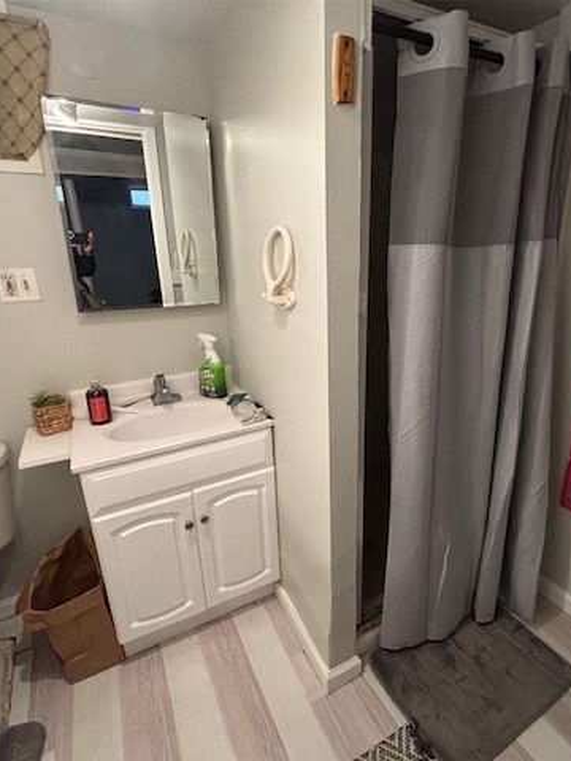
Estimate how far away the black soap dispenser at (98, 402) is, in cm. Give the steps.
Edges: (95, 378), (101, 425)
True size: about 17.8 cm
Size in pixels = sqrt((101 - 95)^2 + (425 - 378)^2) = 47 px
Focal length: about 380 px
Distance from the camera = focal length * true size / size in pixels = 380 * 17.8 / 47 = 143.9 cm
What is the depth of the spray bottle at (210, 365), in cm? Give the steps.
Edges: (207, 333), (214, 398)
True size: about 28.0 cm
Size in pixels = sqrt((214 - 207)^2 + (398 - 333)^2) = 65 px
Distance from the camera = focal length * true size / size in pixels = 380 * 28.0 / 65 = 163.7 cm
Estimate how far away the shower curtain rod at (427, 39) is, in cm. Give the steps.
Edges: (372, 24), (504, 63)
True size: about 33.9 cm
Size in pixels = sqrt((504 - 372)^2 + (63 - 24)^2) = 138 px
Distance from the camera = focal length * true size / size in pixels = 380 * 33.9 / 138 = 93.3 cm
